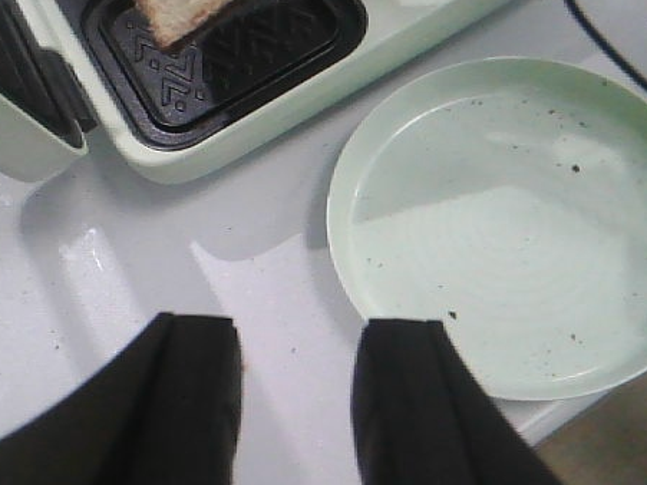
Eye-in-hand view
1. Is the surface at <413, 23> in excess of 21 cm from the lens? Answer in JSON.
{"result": true}
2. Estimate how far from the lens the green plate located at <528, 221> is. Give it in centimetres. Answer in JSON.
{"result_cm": 36.7}
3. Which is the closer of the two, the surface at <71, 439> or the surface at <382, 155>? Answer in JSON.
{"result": "surface at <71, 439>"}
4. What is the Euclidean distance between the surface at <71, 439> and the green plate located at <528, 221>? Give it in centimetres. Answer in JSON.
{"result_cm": 32.2}
